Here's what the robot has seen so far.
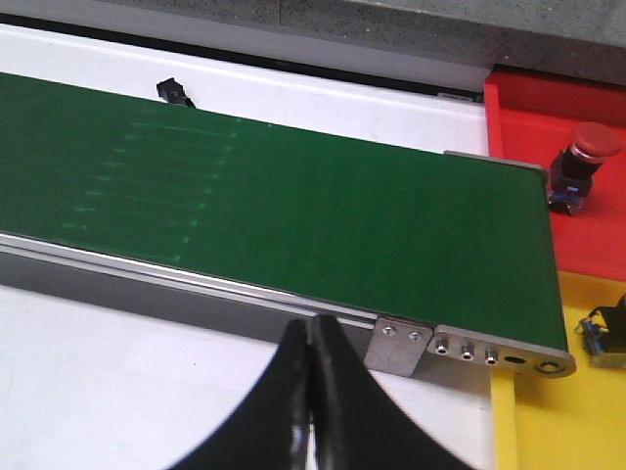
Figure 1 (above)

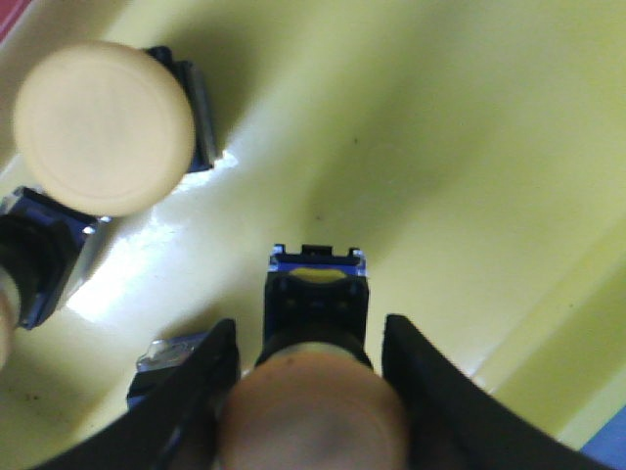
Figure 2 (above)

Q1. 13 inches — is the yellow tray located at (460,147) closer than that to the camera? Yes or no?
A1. yes

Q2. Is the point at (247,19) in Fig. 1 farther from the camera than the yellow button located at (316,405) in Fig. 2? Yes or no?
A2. yes

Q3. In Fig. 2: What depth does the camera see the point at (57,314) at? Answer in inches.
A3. 7.6

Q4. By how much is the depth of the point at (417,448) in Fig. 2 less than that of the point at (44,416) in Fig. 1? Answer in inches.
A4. 8.4

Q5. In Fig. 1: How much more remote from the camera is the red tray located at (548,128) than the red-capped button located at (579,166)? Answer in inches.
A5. 4.3

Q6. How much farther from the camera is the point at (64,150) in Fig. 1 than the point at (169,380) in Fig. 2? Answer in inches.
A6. 10.3

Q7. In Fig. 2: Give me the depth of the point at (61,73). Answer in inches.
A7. 4.2

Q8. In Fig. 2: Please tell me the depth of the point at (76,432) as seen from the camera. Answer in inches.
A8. 8.1

